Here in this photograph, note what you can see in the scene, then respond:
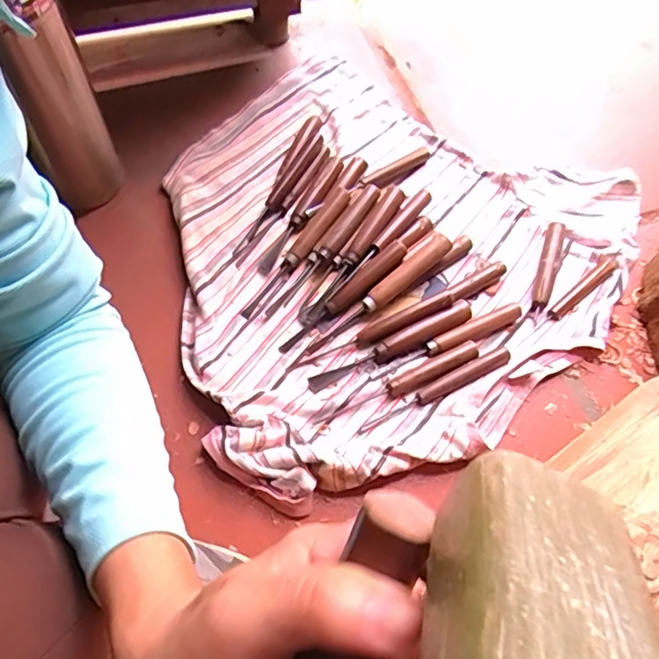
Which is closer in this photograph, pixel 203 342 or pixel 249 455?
pixel 249 455

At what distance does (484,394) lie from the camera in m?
0.58

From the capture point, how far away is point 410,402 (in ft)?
1.87

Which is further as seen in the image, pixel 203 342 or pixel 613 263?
pixel 613 263

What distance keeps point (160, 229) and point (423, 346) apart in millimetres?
330

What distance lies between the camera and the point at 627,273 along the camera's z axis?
0.68m

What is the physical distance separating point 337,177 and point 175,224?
203mm

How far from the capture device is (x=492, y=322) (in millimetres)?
616

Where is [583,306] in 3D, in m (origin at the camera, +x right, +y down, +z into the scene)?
(0.298, -0.027, 0.658)

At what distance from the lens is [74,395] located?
10.15 inches

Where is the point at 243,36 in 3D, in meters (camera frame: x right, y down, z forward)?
(-0.126, -0.430, 0.820)

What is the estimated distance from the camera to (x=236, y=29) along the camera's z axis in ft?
2.68

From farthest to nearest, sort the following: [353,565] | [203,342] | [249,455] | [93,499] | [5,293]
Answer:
[203,342], [249,455], [5,293], [93,499], [353,565]

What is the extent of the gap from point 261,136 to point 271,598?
68.3cm

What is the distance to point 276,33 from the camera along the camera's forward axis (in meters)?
0.82

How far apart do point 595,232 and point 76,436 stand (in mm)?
684

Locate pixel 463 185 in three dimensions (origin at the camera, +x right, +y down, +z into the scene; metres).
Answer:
(0.180, -0.195, 0.754)

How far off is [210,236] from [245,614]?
0.53m

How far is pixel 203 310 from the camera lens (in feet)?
1.91

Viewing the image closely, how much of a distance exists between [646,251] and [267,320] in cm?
52.2

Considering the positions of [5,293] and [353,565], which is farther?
[5,293]

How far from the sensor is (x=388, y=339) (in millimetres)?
585

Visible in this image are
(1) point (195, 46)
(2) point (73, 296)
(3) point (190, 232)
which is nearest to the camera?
(2) point (73, 296)
